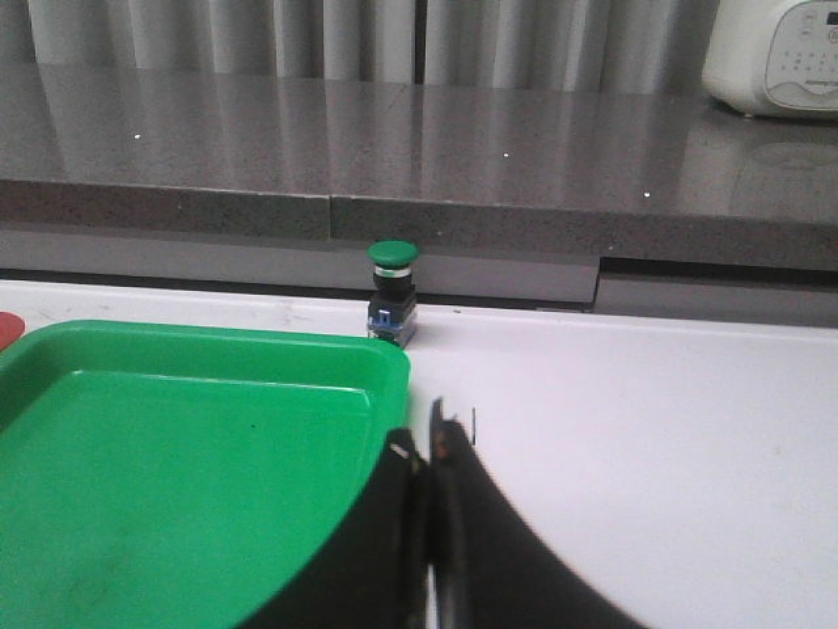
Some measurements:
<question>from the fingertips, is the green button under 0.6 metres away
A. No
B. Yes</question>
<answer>B.</answer>
